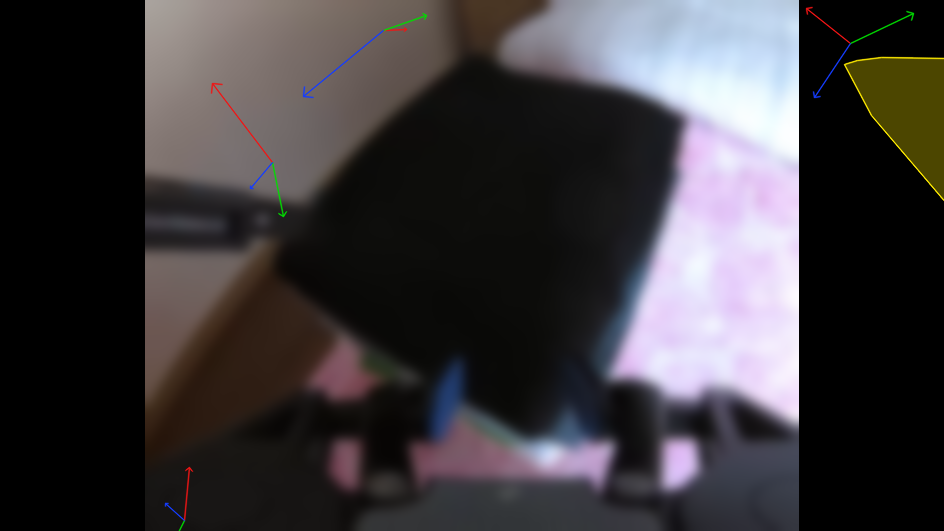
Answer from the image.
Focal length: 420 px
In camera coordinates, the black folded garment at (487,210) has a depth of 259 mm.
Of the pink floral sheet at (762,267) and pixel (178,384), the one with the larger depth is pixel (178,384).
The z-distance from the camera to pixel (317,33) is 1020 mm.
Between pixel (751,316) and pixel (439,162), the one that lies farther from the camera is pixel (751,316).
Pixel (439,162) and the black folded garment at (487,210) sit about 53 mm from each other.
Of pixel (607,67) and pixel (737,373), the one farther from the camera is pixel (607,67).
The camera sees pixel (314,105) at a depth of 1142 mm.
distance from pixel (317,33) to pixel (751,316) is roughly 1229 mm
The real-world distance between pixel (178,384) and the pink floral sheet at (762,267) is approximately 1474 mm.
